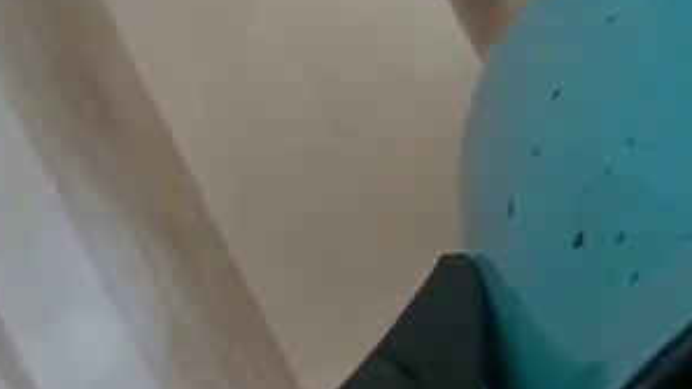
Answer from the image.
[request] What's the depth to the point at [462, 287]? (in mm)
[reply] 91 mm.
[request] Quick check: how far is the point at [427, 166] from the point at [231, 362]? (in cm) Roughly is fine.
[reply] 8 cm.
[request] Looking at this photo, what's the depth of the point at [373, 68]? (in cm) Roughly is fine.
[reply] 19 cm.
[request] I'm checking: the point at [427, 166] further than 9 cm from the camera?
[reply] Yes.
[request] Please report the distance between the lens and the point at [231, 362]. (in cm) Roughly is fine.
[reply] 22 cm.
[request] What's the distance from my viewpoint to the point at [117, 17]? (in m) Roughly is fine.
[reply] 0.21 m.
